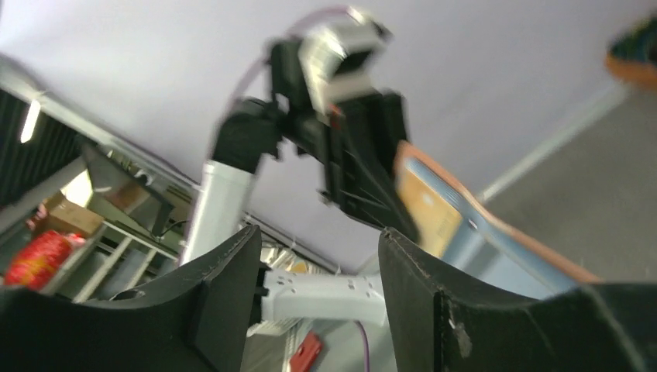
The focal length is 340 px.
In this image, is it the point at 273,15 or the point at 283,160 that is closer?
the point at 273,15

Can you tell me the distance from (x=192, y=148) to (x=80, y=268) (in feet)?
12.209

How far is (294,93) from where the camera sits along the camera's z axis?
33.6cm

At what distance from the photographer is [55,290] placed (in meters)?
3.207

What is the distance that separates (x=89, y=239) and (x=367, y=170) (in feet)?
13.744

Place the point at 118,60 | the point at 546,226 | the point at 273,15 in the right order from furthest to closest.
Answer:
1. the point at 118,60
2. the point at 273,15
3. the point at 546,226

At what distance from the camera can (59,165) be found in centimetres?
389.2

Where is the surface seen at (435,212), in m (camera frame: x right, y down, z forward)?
(0.077, 0.016, 0.235)

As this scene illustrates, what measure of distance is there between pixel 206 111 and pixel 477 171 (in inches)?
23.37

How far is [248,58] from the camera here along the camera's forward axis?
2.036 ft

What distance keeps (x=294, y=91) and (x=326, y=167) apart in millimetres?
91

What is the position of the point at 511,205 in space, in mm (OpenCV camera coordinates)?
(339, 28, 603)

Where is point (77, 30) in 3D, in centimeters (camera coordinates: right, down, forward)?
(-44.8, -29.0, 60.2)

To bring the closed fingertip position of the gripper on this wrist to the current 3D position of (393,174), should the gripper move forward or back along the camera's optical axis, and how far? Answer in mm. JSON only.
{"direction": "forward", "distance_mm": 131}

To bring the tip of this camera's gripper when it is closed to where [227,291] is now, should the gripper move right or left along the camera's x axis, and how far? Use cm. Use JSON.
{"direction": "left", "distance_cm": 2.5}

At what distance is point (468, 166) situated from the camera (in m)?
0.729

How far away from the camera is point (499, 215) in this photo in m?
0.616

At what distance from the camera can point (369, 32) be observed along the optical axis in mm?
248

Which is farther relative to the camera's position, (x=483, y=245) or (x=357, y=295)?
(x=357, y=295)

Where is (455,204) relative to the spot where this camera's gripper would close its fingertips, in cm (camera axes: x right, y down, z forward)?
(8.9, -0.9, 7.0)

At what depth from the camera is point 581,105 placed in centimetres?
63.7

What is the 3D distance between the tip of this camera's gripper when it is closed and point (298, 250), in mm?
724

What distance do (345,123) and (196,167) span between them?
58.9 centimetres

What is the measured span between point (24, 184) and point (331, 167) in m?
4.548

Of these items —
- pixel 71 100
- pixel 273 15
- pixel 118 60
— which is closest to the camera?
pixel 273 15

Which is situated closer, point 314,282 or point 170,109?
point 314,282

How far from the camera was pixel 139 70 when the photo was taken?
64.0 centimetres
